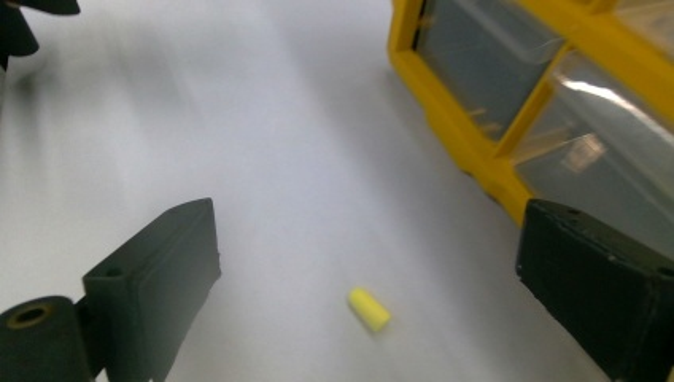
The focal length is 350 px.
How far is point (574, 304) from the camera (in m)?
0.077
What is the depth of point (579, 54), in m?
0.148
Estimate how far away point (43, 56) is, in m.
0.298
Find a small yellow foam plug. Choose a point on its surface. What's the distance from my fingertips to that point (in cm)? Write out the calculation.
Where the fingertips would meet: pixel (363, 210), depth ≈ 11.2 cm
Small yellow foam plug: pixel (369, 309), depth ≈ 18.1 cm
Ahead = object depth − fingertip depth = 18.1 − 11.2 = 6.9 cm
Right of the fingertips ≈ 0.9 cm
Down from the fingertips ≈ 5.6 cm
Distance = √(ahead² + right² + down²) = √(6.9² + 0.9² + 5.6²) = 8.9 cm
